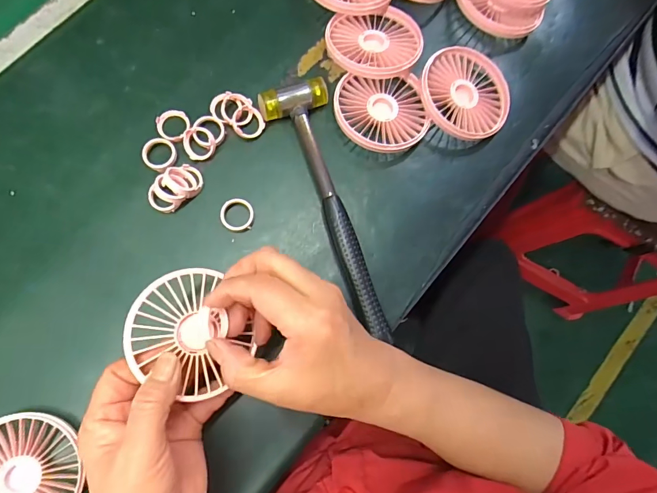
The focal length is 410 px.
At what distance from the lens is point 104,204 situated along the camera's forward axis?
0.355m

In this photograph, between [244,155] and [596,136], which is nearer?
[244,155]

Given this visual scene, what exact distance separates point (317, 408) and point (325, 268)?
0.131 meters

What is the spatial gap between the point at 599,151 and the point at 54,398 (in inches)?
28.48

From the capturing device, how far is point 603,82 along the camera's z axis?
0.600 meters

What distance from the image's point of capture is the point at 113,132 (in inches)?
14.50

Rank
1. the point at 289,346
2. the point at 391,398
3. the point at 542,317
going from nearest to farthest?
the point at 289,346, the point at 391,398, the point at 542,317

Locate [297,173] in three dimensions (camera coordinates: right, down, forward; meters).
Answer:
(-0.028, -0.067, 0.375)

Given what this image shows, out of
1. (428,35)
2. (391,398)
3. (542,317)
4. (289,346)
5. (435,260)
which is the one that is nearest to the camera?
(289,346)

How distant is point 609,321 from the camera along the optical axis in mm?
1293

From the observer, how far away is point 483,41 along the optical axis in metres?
0.410

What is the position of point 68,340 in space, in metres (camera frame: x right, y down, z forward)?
(-0.209, 0.076, 0.333)

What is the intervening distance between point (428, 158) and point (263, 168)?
153mm

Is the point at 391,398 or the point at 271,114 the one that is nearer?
the point at 391,398

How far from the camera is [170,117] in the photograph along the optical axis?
367 millimetres

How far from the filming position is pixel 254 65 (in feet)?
1.281

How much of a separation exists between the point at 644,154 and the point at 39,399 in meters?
0.747

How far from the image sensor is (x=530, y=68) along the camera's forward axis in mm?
415

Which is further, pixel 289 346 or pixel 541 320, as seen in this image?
pixel 541 320

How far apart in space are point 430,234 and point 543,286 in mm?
836

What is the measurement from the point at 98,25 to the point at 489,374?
623 millimetres

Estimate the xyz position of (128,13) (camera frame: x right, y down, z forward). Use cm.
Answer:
(-18.6, -21.7, 38.4)

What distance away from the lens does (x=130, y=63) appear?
1.244 ft
